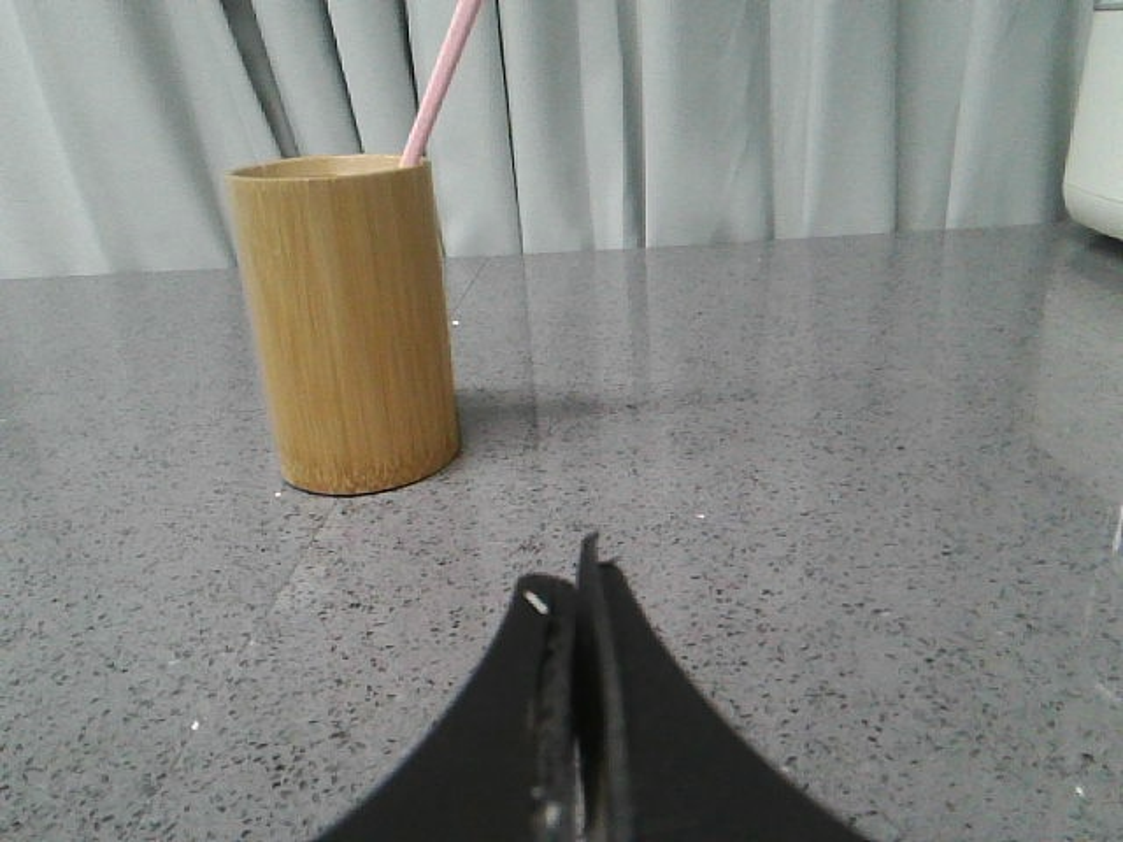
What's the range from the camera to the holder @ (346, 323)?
0.336m
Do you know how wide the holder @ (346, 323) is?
0.077m
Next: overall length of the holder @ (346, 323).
0.151m
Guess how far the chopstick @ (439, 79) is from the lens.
0.335m
